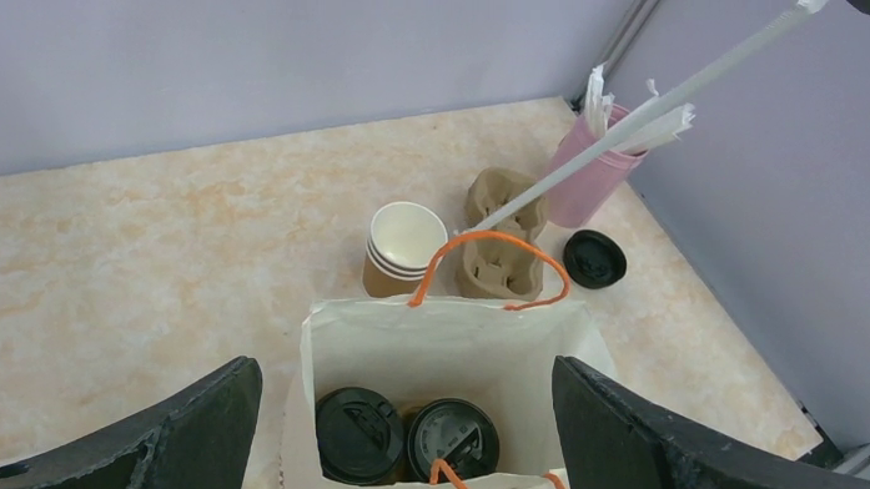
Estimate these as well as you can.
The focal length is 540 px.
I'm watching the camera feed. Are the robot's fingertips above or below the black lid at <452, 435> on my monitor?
Above.

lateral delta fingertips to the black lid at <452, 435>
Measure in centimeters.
Right by 4.4 cm.

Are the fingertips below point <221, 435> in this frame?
No.

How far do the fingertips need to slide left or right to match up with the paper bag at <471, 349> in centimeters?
Right by 5.8 cm.

